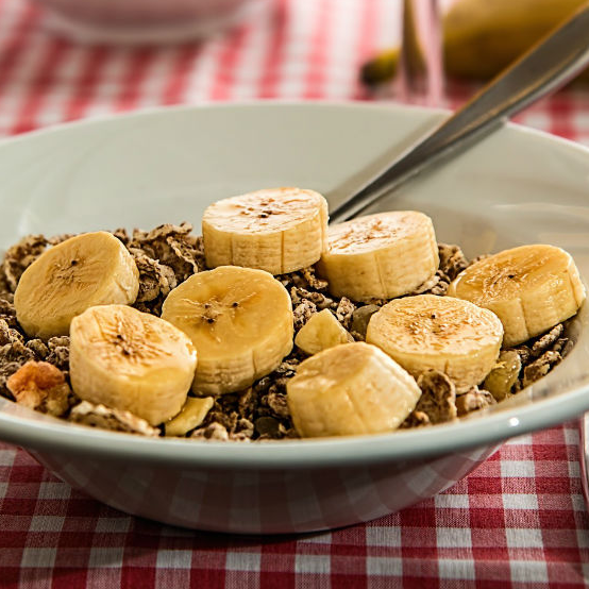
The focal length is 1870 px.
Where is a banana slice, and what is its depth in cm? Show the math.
Location: (524, 288)
Endpoints: (450, 286), (585, 290)
Apparent size = √((585 − 450)² + (290 − 286)²) = 135 px
Real size ≈ 3.4 cm
Depth = focal length × real size / apparent size = 1870 × 3.4 / 135 = 47.1 cm
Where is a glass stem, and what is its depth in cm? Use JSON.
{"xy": [420, 33], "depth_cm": 68.7}
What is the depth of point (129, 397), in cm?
43.6
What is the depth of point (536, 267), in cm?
47.9
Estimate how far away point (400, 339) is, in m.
0.46
